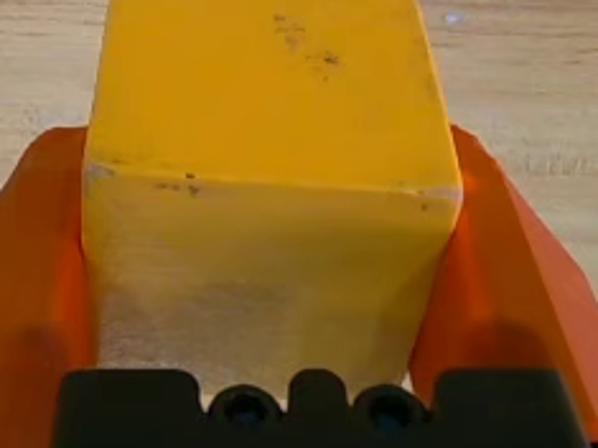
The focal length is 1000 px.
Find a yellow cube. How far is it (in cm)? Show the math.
Pixel: (273, 192)
Edge pixels: (84, 173), (460, 198)
Apparent size = sqrt((460 - 84)^2 + (198 - 173)^2) = 377 px
Actual size ≈ 4.2 cm
Depth = focal length * actual size / apparent size = 1000 * 4.2 / 377 = 11.1 cm
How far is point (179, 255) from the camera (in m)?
0.118
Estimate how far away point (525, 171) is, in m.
0.254
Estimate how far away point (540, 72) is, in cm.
23.9
